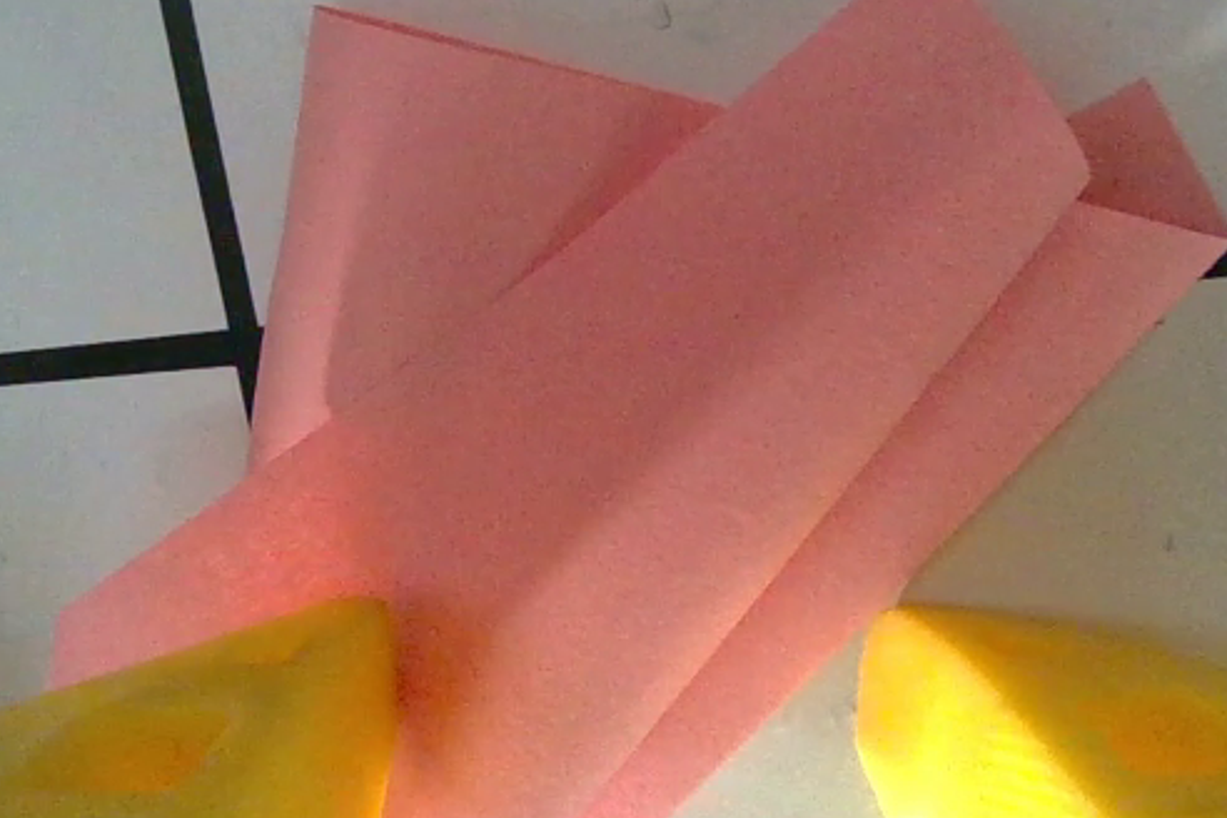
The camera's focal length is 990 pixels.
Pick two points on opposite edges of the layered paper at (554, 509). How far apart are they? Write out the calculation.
Actual size ≈ 7.9 cm
Edges: (390, 798), (834, 18)
Size in the image = √((834 - 390)² + (798 - 18)²) = 898 px
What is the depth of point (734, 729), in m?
0.09
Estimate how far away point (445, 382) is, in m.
0.09
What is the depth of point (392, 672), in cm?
9.1
